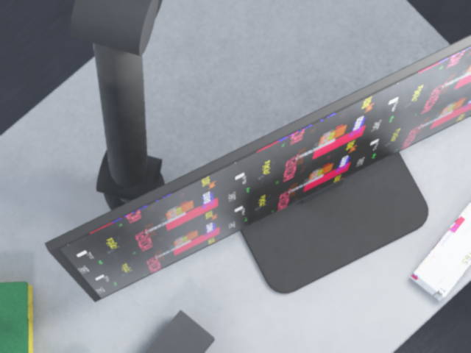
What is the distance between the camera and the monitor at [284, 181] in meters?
1.28
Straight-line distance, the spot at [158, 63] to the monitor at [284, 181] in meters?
0.37
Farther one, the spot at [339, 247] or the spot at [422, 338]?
spot at [422, 338]
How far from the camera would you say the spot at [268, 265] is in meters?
1.53
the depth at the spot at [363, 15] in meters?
1.61
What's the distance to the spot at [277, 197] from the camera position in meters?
1.35
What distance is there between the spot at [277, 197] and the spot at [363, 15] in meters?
0.36
